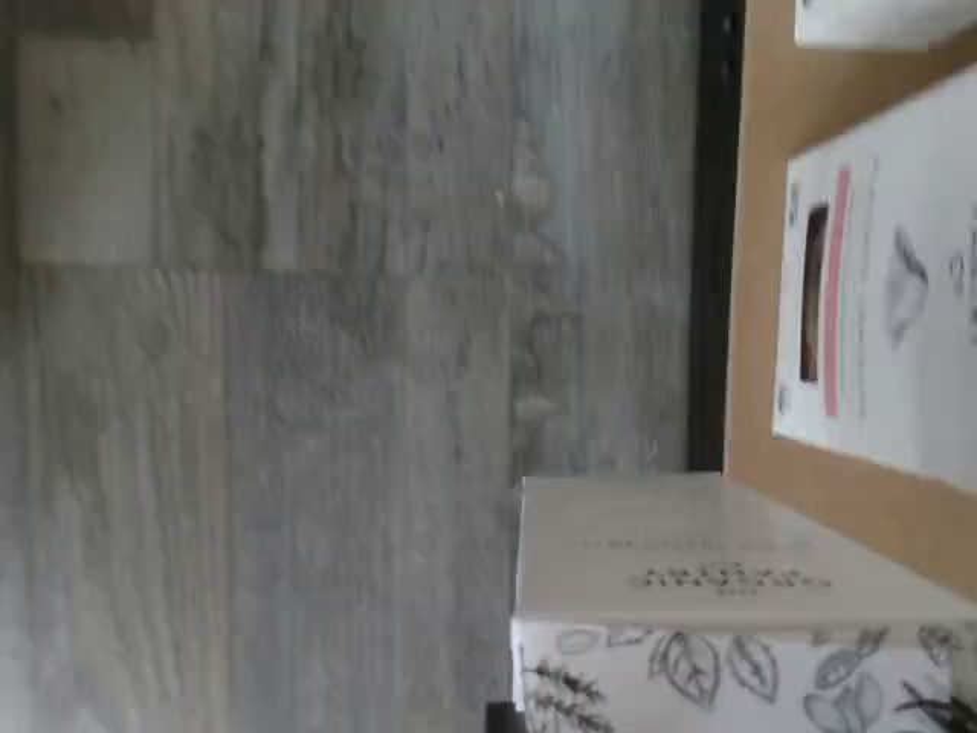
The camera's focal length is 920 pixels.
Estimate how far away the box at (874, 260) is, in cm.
32.4
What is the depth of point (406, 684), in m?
0.481
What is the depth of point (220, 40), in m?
0.450
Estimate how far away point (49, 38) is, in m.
0.442
